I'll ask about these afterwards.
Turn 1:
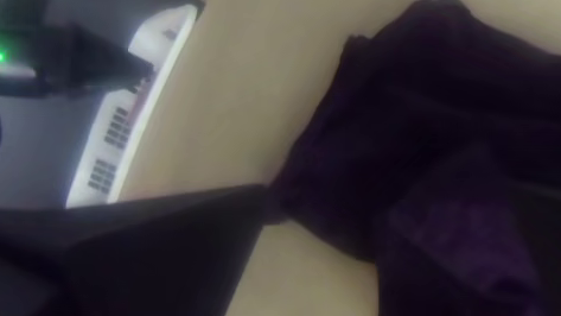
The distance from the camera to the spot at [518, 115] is 211 mm.
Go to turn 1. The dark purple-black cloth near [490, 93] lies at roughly 232 mm from the camera.
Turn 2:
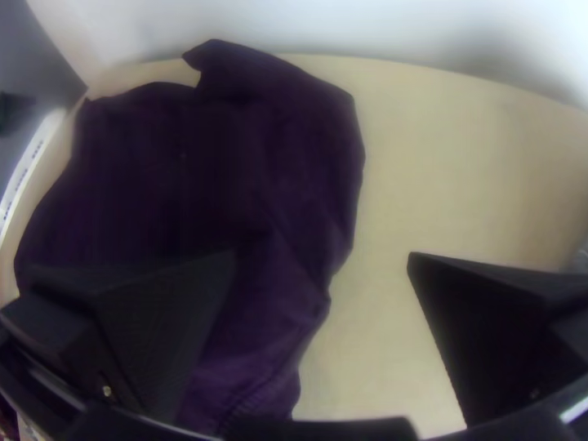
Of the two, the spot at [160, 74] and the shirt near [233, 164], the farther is the spot at [160, 74].
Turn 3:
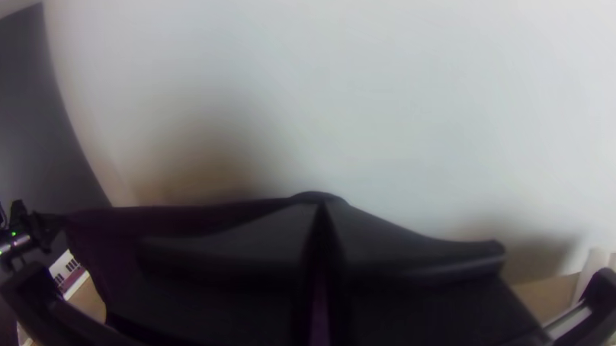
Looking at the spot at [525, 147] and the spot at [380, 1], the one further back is the spot at [525, 147].
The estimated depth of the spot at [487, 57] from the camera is 188 mm.
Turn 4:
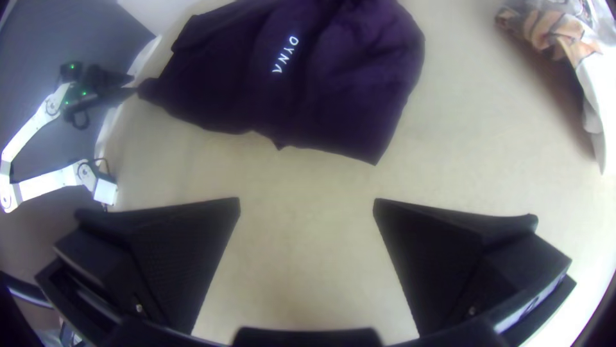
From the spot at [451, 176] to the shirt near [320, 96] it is 125 mm.
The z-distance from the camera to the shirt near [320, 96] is 177 mm.
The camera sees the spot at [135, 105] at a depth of 488 mm.
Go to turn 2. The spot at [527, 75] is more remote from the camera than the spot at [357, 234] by 76 mm.
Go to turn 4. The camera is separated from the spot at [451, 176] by 147 mm.
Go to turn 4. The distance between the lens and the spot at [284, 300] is 161 mm.
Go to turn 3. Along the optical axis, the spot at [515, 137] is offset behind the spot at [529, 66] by 42 mm.
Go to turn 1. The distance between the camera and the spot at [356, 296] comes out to 301 mm.
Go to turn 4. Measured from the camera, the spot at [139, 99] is 485 mm away.
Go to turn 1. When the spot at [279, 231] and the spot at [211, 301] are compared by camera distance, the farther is the spot at [279, 231].
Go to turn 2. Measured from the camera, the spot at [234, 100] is 233 mm away.
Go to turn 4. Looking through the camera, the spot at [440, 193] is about 147 mm away.
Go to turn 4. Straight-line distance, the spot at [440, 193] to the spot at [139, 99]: 699 mm.
